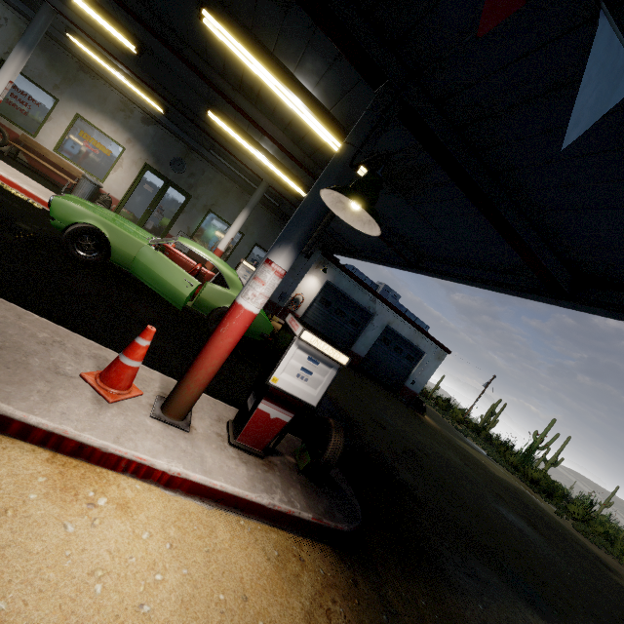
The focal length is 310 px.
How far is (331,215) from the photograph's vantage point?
10.1 ft

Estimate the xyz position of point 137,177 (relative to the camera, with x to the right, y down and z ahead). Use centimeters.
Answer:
(-668, -515, 1198)

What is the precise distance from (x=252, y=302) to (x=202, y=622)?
7.54 ft

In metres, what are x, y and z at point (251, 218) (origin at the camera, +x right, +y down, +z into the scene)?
(-2.63, -4.02, 13.46)

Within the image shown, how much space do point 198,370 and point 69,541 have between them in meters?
1.50

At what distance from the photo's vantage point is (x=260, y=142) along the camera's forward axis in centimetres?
739

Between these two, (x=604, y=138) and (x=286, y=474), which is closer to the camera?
(x=604, y=138)

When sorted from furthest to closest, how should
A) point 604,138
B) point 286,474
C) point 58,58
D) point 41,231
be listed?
point 58,58
point 41,231
point 286,474
point 604,138

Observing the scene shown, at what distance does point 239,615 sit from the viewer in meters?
2.09

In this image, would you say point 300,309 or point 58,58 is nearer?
point 58,58

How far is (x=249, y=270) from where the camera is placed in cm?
1000

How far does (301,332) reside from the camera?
10.5ft

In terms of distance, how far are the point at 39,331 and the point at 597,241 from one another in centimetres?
587

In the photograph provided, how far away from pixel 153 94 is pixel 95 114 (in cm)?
319

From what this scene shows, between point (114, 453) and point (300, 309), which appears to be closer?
point (114, 453)

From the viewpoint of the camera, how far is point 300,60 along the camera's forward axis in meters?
3.80

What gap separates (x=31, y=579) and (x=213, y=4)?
5.53m

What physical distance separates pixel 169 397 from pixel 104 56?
1137 centimetres

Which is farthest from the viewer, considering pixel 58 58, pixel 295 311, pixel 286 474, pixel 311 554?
pixel 295 311

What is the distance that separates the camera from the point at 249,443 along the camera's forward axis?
3.49m

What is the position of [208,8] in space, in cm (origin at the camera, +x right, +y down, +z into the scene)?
(-127, -372, 382)

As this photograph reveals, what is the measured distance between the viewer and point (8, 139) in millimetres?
10297

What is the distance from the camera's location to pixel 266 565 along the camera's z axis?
2.59 m
